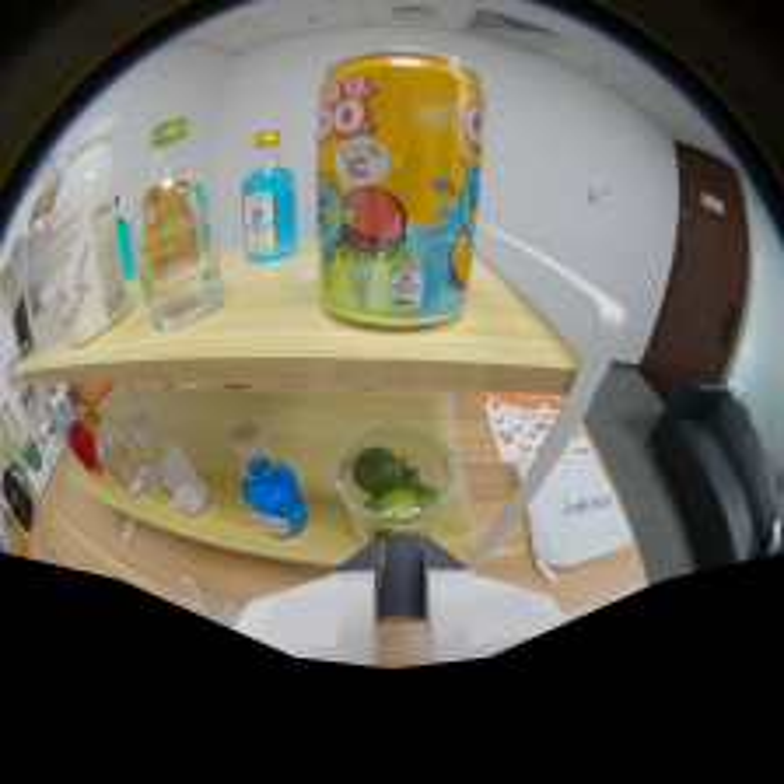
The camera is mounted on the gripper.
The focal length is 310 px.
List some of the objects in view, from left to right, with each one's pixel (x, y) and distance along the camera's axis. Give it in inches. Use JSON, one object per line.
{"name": "clear glass bottle", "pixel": [173, 474], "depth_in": 6.9}
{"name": "clear glass bottle", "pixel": [176, 260], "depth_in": 3.4}
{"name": "blue liquid bottle", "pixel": [267, 194], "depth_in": 5.8}
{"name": "blue liquid bottle", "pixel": [271, 491], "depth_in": 6.9}
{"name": "yellow soda can", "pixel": [400, 134], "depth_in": 2.2}
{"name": "white drawstring bag", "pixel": [575, 516], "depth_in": 14.3}

